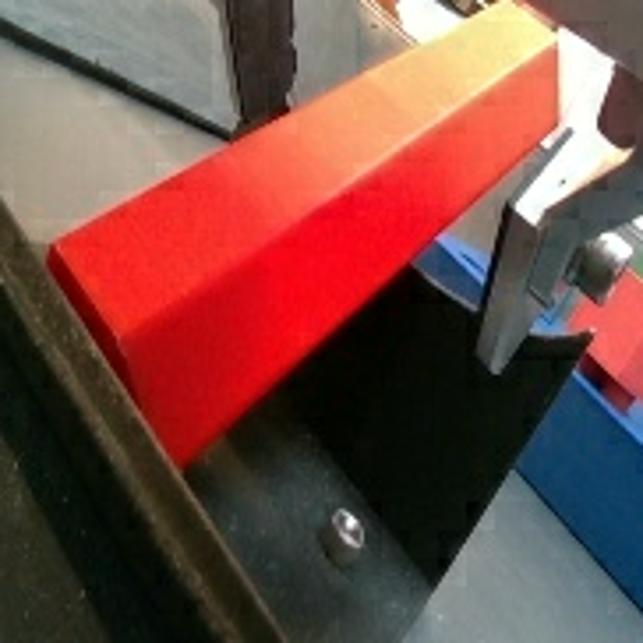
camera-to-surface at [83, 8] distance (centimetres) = 30.2
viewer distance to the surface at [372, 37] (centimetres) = 64.6
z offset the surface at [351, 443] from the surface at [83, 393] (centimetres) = 8.7
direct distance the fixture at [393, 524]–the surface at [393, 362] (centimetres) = 3.5
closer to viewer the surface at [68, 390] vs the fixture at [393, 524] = surface at [68, 390]
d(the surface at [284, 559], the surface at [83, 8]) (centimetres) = 27.3
